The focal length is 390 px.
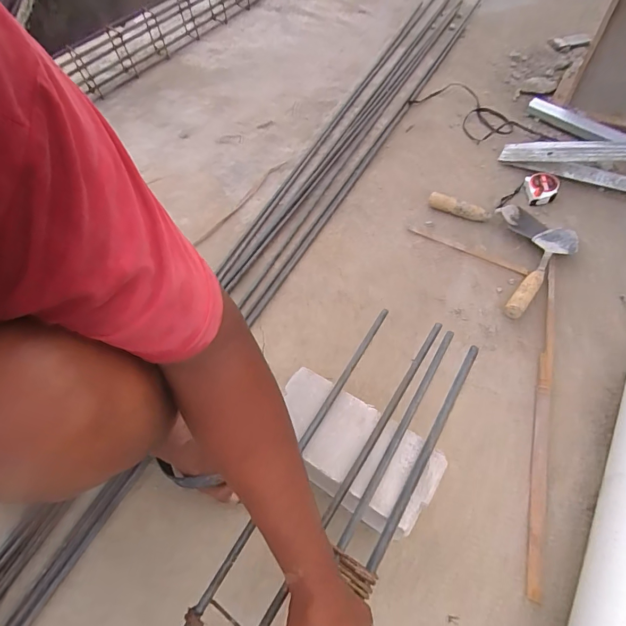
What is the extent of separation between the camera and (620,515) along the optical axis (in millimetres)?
520

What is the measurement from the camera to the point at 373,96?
1244 millimetres

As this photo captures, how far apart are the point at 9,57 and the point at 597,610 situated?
2.362 ft

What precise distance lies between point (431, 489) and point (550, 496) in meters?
0.30

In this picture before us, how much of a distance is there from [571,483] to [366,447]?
1.269 ft

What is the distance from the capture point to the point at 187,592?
0.56 meters

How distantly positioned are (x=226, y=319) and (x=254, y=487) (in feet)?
0.43

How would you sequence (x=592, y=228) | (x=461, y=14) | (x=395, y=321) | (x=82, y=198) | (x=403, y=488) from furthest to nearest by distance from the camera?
(x=461, y=14) > (x=592, y=228) > (x=395, y=321) > (x=403, y=488) > (x=82, y=198)

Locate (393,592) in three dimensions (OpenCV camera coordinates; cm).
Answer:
(11.4, 39.4, 55.6)

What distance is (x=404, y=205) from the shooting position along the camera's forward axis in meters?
0.97

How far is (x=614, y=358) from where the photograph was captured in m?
0.72

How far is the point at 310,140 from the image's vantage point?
3.698 ft

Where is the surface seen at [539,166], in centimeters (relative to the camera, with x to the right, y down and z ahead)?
(53.6, -34.7, 93.3)

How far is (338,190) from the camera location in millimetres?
1003

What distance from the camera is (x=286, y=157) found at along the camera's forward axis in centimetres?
110.5

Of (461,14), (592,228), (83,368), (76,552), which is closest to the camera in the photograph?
(83,368)

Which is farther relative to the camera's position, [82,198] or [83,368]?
[83,368]

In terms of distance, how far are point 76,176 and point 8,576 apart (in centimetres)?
71.1

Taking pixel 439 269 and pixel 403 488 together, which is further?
pixel 439 269

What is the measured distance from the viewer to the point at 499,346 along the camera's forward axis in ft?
2.43

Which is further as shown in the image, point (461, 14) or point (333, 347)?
point (461, 14)

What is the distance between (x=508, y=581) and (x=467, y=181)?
86.7cm

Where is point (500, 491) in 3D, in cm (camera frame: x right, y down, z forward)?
(29.3, 27.8, 61.5)
